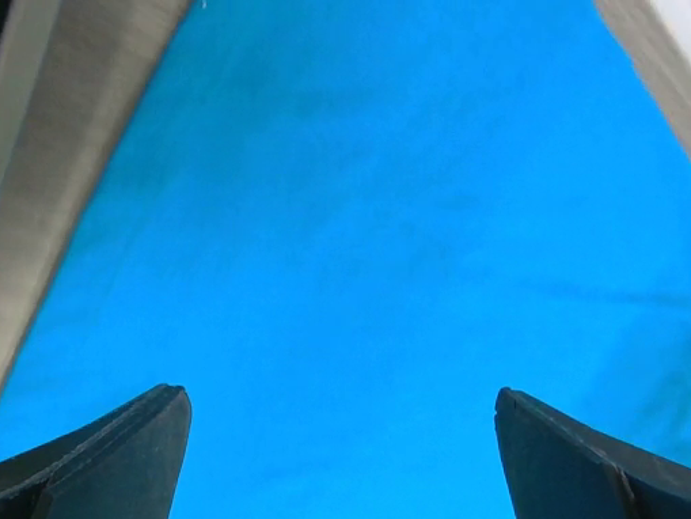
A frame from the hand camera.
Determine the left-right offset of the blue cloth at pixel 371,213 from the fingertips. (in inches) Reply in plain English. Measured left/right from the fingertips, the blue cloth at pixel 371,213 sits 0.5 inches to the right.
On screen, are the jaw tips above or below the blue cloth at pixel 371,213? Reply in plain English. In the photo, the jaw tips are below the blue cloth at pixel 371,213.
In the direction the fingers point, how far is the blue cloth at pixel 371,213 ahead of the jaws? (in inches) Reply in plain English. Counting only the direction the gripper points, the blue cloth at pixel 371,213 is ahead of the jaw tips by 4.7 inches.
